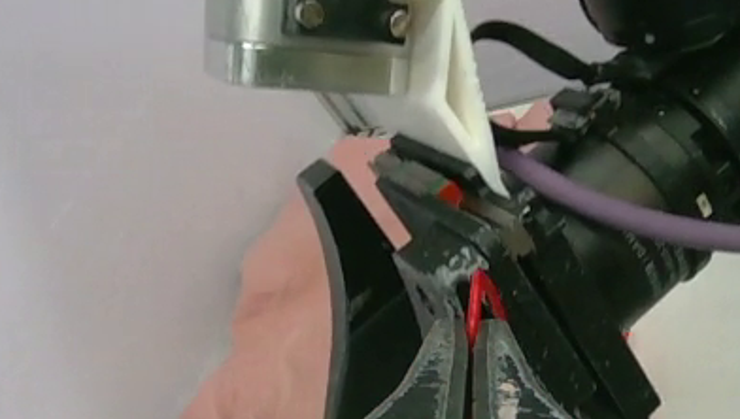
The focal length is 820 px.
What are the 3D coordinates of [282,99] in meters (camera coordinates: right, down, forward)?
(-0.109, -0.143, 1.092)

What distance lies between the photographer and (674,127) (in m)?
0.21

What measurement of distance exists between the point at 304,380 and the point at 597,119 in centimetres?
60.0

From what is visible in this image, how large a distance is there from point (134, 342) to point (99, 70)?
284 mm

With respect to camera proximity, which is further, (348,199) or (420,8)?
(348,199)

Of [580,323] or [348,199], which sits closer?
[580,323]

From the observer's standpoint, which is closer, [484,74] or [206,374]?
[206,374]

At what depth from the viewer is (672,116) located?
0.21m

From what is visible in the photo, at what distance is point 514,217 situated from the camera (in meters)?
0.18

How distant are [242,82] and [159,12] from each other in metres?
0.84

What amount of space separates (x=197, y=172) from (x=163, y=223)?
7.9cm

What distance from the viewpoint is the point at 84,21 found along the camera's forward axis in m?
0.89

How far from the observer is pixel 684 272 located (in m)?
0.21

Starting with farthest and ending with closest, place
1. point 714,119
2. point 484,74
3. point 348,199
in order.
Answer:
point 484,74 → point 348,199 → point 714,119

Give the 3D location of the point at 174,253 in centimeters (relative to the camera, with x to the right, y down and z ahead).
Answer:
(-20.8, 4.9, 92.6)

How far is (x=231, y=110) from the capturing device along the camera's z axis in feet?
3.35

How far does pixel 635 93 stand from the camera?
218 mm

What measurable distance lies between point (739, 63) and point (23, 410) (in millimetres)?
730

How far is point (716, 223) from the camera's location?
209 mm

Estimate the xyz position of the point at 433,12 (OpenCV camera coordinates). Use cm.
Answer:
(1.4, -4.3, 17.8)

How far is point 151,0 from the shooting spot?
0.96 metres

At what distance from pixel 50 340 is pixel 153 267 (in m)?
0.14

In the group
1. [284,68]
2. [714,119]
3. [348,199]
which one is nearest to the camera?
[284,68]
